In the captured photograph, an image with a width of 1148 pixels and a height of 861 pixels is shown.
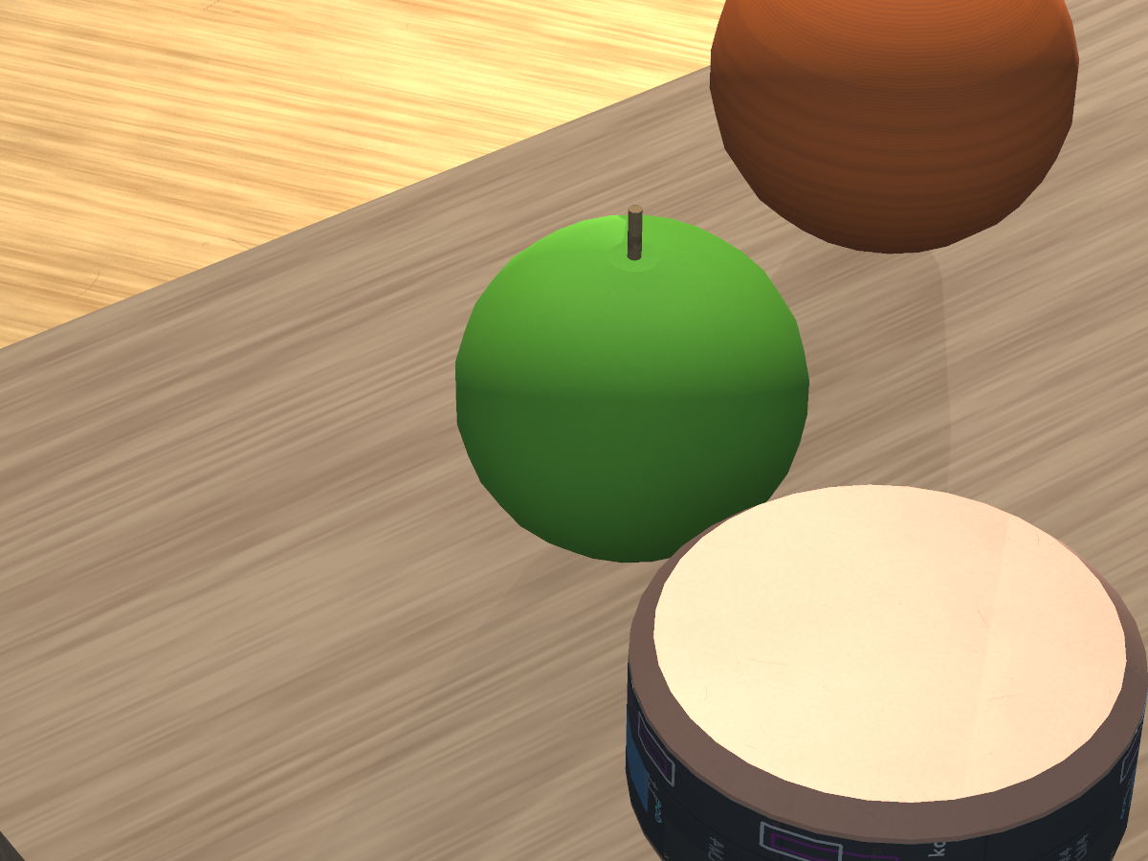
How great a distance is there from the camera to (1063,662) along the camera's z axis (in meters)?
0.57

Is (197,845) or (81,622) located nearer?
(197,845)

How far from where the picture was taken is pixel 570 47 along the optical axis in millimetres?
1405

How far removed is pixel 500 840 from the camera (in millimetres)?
586

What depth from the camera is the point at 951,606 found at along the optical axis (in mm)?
580

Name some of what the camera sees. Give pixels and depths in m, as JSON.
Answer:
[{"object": "can", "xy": [882, 688], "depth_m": 0.565}]

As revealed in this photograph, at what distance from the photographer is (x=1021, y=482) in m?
0.66

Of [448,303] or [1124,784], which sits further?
[448,303]

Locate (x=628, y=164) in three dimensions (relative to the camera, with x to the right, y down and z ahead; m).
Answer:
(0.011, -0.056, 0.741)

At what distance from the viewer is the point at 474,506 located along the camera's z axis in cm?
65.4

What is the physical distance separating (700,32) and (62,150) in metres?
0.26

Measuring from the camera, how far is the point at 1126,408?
678mm

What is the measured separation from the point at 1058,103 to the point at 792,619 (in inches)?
6.18

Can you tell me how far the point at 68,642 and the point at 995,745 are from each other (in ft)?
0.56

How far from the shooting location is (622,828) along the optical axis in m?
0.59

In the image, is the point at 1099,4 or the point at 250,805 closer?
the point at 250,805

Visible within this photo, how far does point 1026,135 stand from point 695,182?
0.08m

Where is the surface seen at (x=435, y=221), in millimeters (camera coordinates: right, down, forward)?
(-28, -43, 724)
